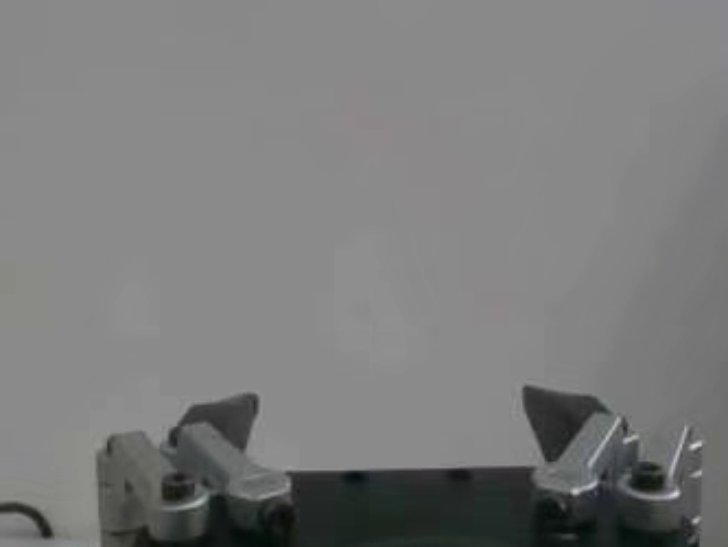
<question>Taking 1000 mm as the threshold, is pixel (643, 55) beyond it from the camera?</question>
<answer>nope</answer>
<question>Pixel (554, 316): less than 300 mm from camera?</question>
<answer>nope</answer>
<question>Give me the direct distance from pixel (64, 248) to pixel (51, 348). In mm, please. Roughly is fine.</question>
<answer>I'd say 76 mm.</answer>
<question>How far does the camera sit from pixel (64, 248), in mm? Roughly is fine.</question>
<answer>It's roughly 544 mm from the lens.</answer>
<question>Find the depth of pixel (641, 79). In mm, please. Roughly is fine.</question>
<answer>Looks like 611 mm.</answer>
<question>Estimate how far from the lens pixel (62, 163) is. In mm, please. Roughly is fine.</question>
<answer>Pixel (62, 163) sits about 543 mm away.</answer>
